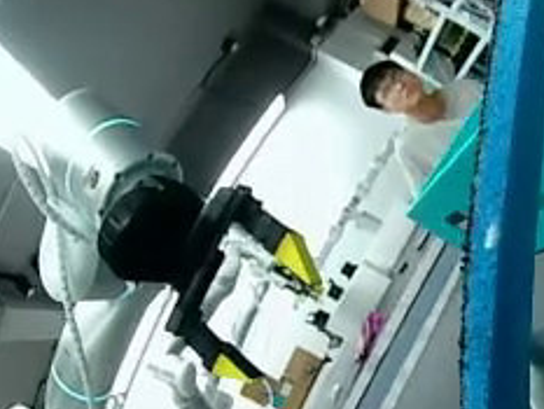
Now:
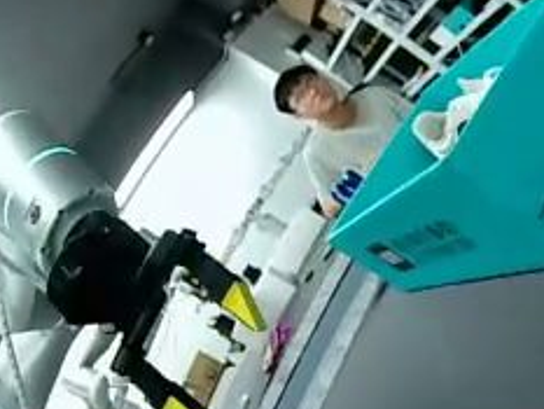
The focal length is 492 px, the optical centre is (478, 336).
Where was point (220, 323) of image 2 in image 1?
[317, 318]
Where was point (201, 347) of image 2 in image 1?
[300, 342]
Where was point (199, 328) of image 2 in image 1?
[296, 323]
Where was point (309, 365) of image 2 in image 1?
[400, 352]
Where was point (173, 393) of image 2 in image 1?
[225, 353]
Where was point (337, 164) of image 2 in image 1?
[429, 158]
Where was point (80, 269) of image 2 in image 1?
[128, 220]
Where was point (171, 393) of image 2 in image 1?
[223, 353]
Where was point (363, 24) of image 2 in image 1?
[448, 23]
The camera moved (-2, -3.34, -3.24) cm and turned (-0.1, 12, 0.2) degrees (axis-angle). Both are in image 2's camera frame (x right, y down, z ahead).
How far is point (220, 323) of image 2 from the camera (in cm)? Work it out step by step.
Same point in image 1: (317, 318)
Lens distortion: too large to triangulate
Depth by eye: about 360.3 cm
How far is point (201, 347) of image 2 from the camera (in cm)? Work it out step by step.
Same point in image 1: (300, 342)
Lens distortion: too large to triangulate
Depth by eye: about 396.6 cm
